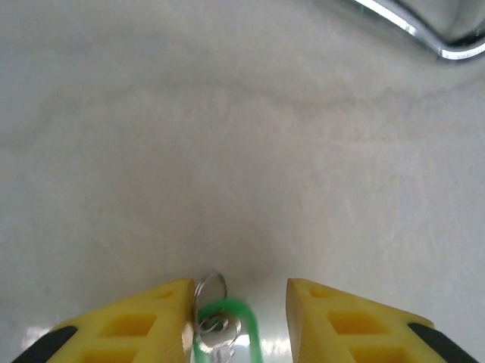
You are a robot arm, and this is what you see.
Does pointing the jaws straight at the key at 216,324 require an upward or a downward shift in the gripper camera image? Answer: Down
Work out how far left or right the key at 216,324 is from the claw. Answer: Left: 0.3 inches
